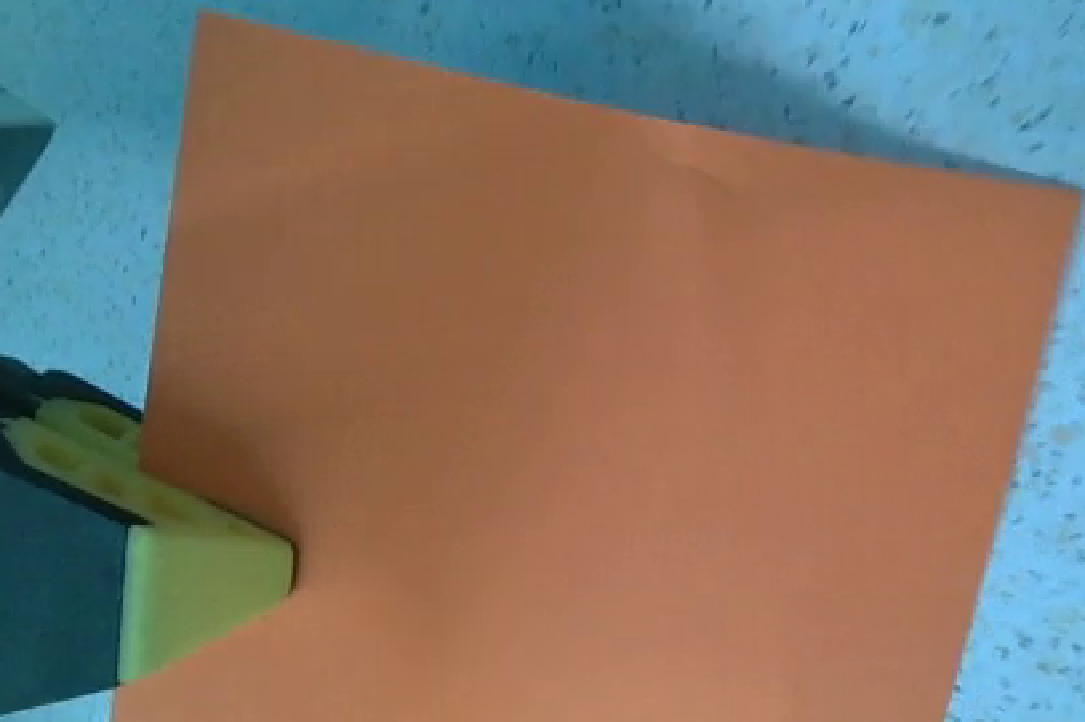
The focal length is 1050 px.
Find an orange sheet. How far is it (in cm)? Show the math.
Pixel: (622, 411)
Edge pixels: (149, 448), (969, 615)
Span in the image = sqrt((969 - 149)^2 + (615 - 448)^2) = 837 px
Real span: about 18.2 cm
Depth = focal length * real span / span in the image = 1050 * 18.2 / 837 = 22.8 cm
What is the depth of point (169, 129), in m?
0.417
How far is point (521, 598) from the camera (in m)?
0.248
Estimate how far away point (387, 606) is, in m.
0.242
